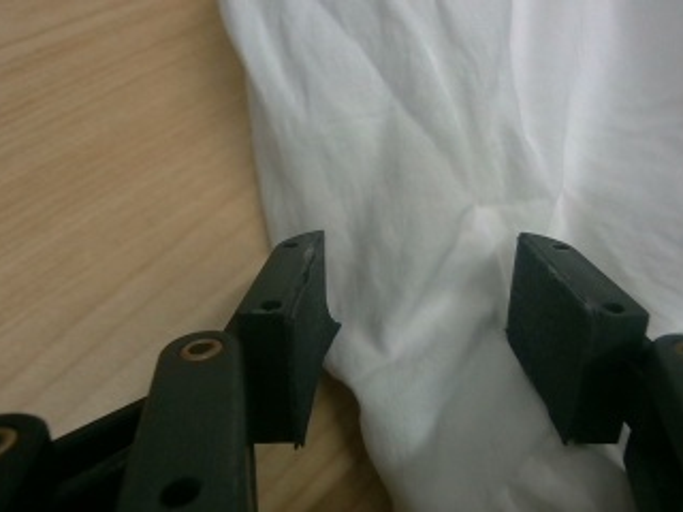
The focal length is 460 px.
### Report the depth value at the surface at (359, 54).
1. 1.266 m
2. 0.136 m
3. 0.602 m
4. 0.286 m
2

### Report the depth value at the surface at (374, 173).
1. 0.176 m
2. 0.119 m
2

### Report the depth value at the surface at (570, 327).
1. 0.038 m
2. 0.145 m
3. 0.074 m
4. 0.019 m
3

### Report the depth value at the surface at (363, 429).
1. 0.031 m
2. 0.089 m
3. 0.053 m
4. 0.018 m
2

### Report the depth value at the surface at (197, 144).
1. 0.138 m
2. 0.221 m
1

